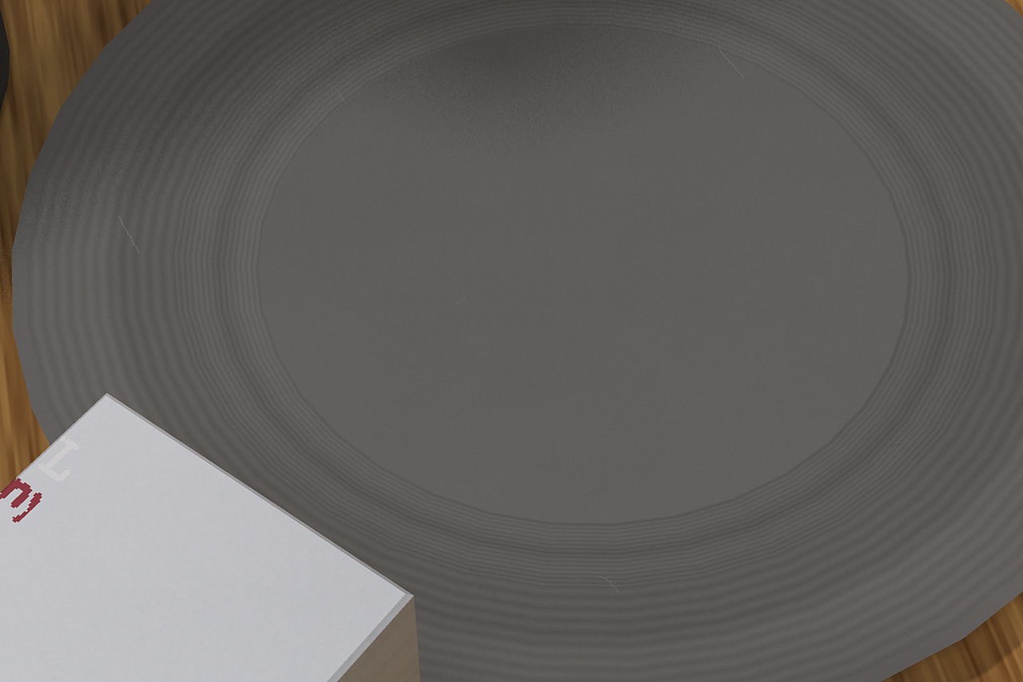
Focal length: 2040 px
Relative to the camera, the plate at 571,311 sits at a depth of 47 cm.
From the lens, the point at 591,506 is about 44 cm away.
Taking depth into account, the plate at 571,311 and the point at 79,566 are 20 cm apart.
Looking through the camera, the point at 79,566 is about 28 cm away.
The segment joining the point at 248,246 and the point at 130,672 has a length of 22 cm.
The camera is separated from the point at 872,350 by 46 cm.
